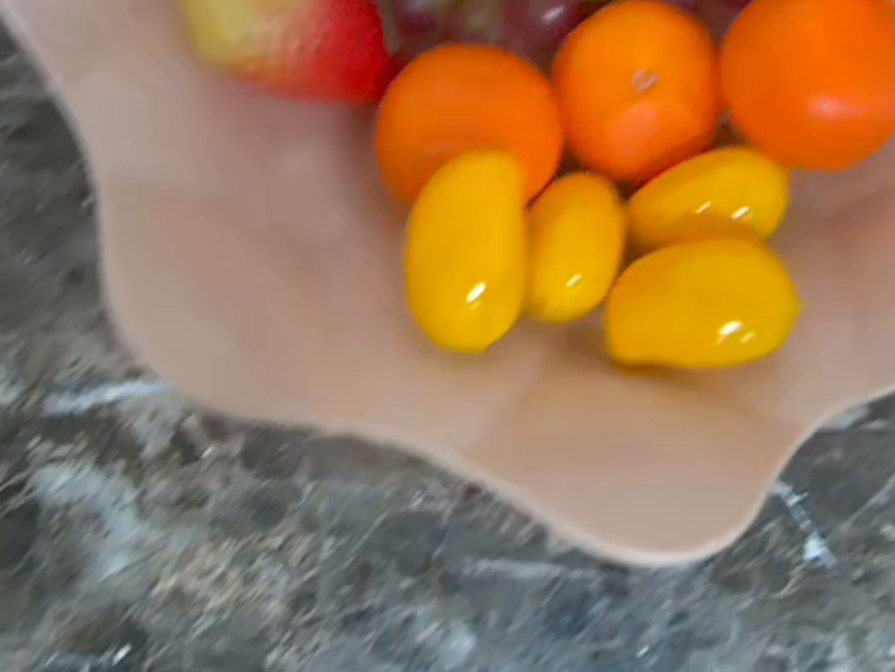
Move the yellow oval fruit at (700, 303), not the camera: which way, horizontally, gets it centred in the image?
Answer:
left
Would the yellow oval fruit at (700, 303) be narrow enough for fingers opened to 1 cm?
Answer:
nope
